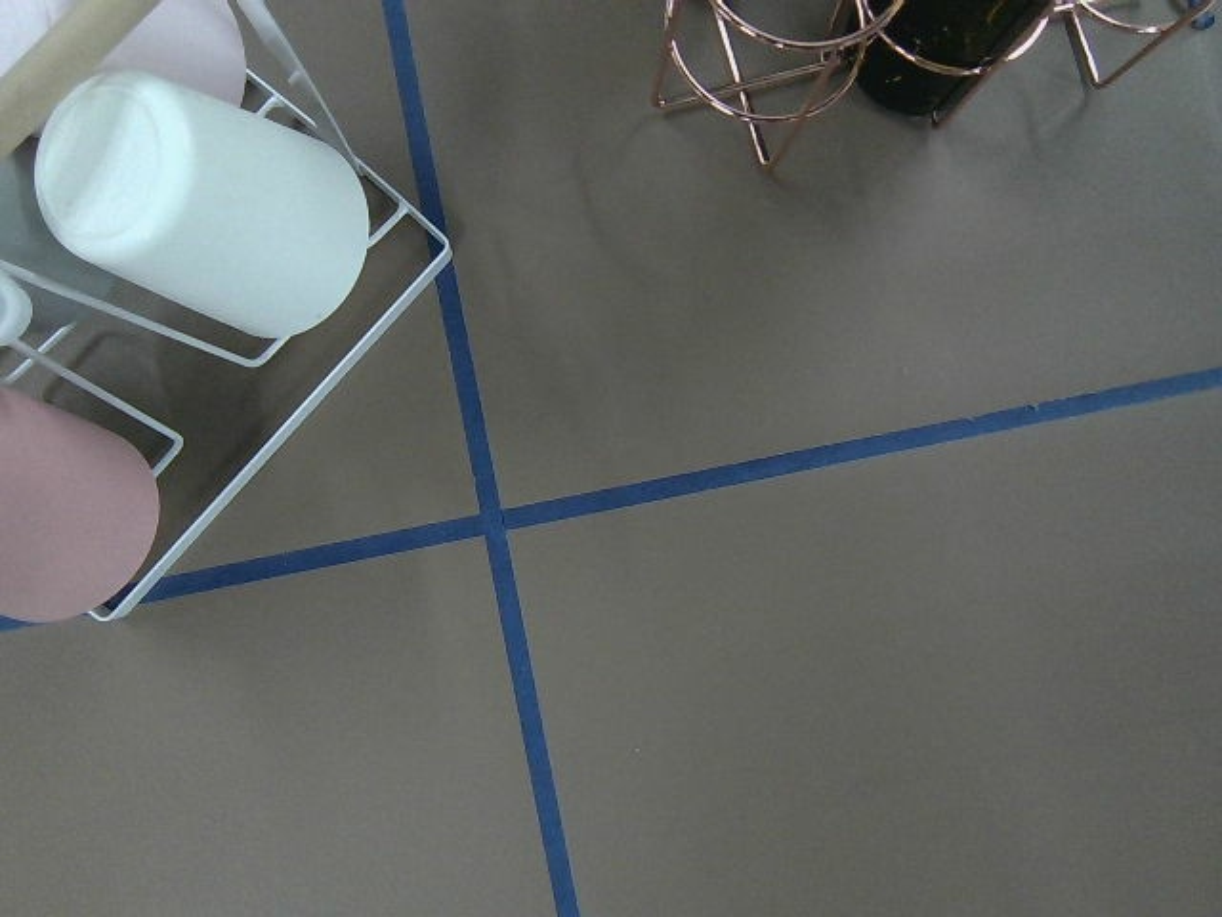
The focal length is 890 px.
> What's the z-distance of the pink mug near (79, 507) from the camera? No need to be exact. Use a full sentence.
Along the camera's viewing axis, the pink mug near (79, 507) is 12 in out.
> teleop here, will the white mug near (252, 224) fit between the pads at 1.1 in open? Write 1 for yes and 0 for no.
0
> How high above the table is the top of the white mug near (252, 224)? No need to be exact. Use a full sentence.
Measured up from the table, the highest point of the white mug near (252, 224) is at 6 in.
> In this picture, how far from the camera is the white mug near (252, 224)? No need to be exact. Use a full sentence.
The white mug near (252, 224) has a depth from the camera of 11 in.
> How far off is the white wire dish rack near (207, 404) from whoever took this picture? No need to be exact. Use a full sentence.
In camera coordinates, the white wire dish rack near (207, 404) has a depth of 16 in.
